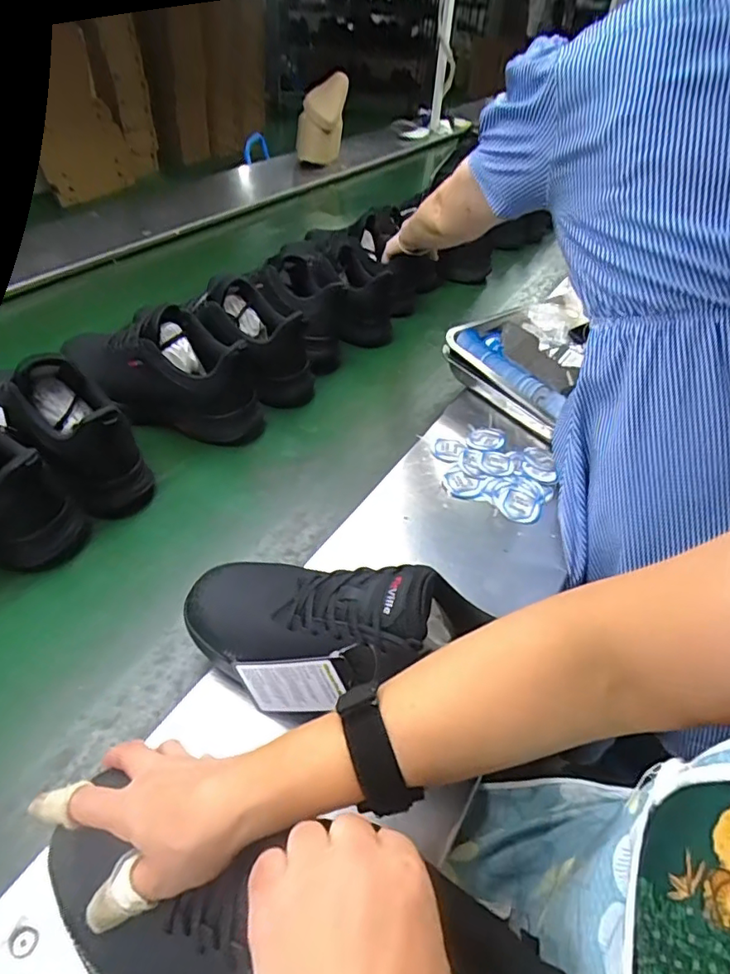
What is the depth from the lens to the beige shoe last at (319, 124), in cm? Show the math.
Edges: (334, 72), (321, 167)
True size across the view ≈ 28.4 cm
Size in pixels = √((334 − 321)² + (167 − 72)²) = 96 px
Focal length ≈ 550 px
Depth = focal length × true size / size in pixels = 550 × 28.4 / 96 = 162.7 cm
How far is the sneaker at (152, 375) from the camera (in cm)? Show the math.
Edges: (77, 337), (254, 440)
True size across the view ≈ 27.3 cm
Size in pixels = √((254 − 77)² + (440 − 337)²) = 205 px
Depth = focal length × true size / size in pixels = 550 × 27.3 / 205 = 73.2 cm
